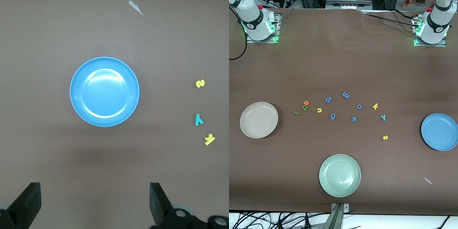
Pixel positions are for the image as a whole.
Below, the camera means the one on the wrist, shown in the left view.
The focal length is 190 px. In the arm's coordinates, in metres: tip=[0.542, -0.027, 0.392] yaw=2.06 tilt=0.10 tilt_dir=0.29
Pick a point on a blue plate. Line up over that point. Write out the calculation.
Blue plate: at (105, 91)
Spot straight below the gripper: (106, 113)
Error right in the image ≈ -0.003 m
Error up in the image ≈ 0.063 m
Image right, in the arm's axes = (cos(yaw), sin(yaw)) = (cos(2.06), sin(2.06)) = (-0.470, 0.883)
Image up, in the arm's axes = (-sin(yaw), cos(yaw)) = (-0.883, -0.470)
Move = error right × image right + error up × image up = -0.003 × (-0.470, 0.883) + 0.063 × (-0.883, -0.470) = (-0.054, -0.032) m
New position = tip + move = (0.542, -0.027) + (-0.054, -0.032) = (0.488, -0.059) m
Distance to move = √((-0.054)² + (-0.032)²) = 0.063 m
Already lined up (within 0.02 m)? 0.063 ≥ 0.02, so no
